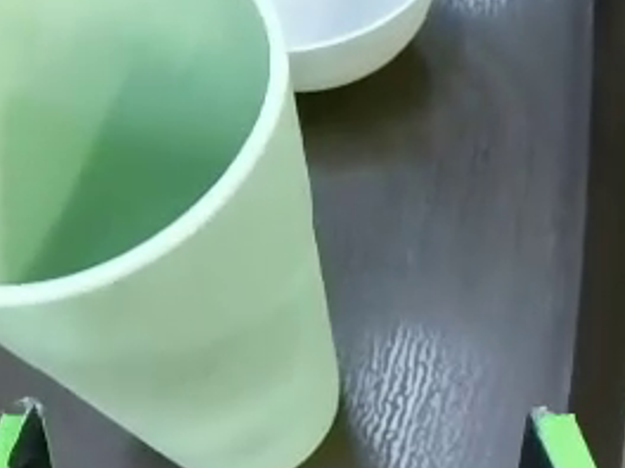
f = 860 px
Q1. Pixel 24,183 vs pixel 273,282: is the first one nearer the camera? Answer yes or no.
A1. no

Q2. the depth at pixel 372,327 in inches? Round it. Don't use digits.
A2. twelve inches

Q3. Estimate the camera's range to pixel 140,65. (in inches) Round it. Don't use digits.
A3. eight inches

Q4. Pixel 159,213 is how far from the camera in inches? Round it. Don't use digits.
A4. ten inches

